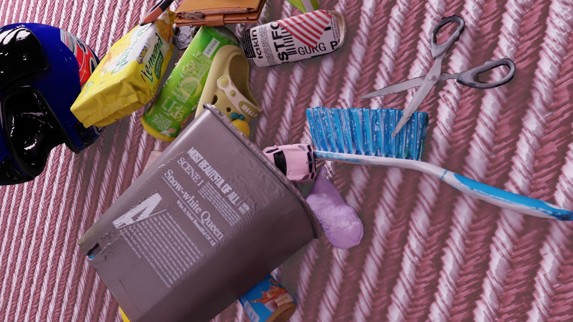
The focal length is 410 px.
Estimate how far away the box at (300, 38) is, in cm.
61.9
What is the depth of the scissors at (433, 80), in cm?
48.6
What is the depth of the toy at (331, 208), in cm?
55.6
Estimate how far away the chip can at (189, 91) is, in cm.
70.8
